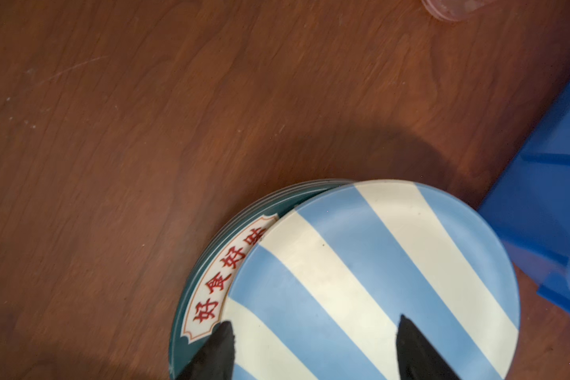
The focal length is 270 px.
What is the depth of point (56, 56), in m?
0.151
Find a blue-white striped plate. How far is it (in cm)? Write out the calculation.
Pixel: (383, 250)
Edge pixels: (228, 294), (518, 294)
Size in pixels = 518 - 228 = 290 px
Physical size ≈ 19.1 cm
Depth = focal length * physical size / size in pixels = 270 * 19.1 / 290 = 17.8 cm
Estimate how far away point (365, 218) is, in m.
0.165
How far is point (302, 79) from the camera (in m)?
0.182
